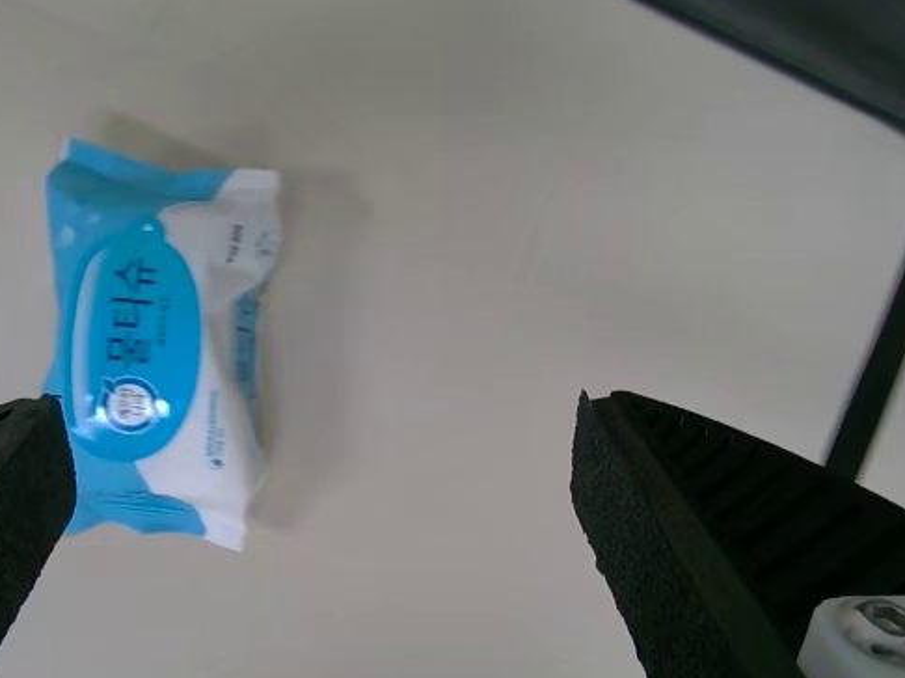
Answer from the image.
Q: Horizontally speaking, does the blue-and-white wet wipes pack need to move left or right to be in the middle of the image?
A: Right
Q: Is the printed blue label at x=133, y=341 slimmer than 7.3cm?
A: Yep
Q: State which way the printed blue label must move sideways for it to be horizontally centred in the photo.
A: Right
